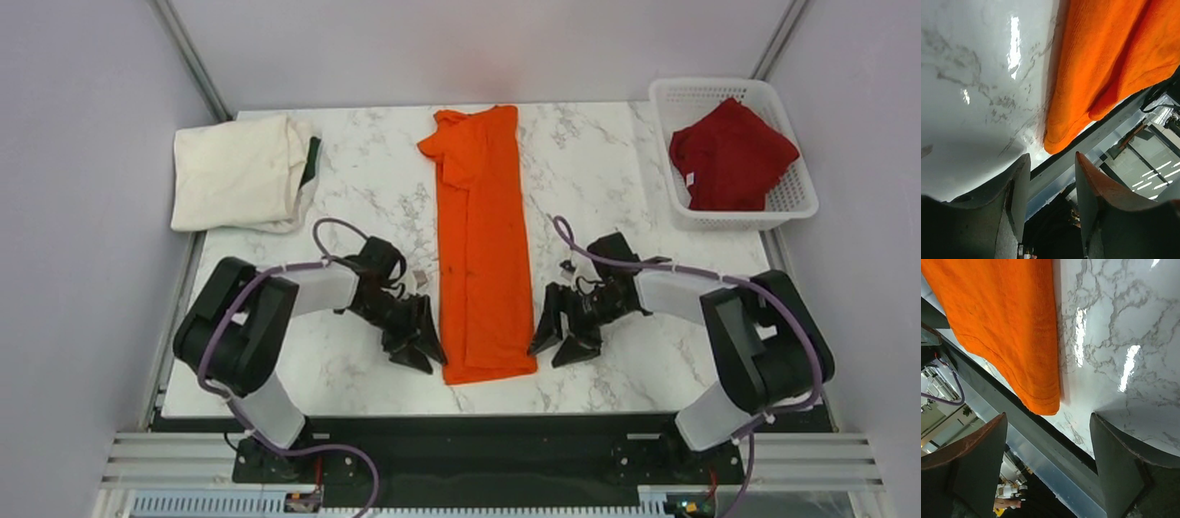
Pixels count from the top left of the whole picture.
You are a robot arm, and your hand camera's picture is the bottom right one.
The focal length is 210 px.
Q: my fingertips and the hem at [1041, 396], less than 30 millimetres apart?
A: yes
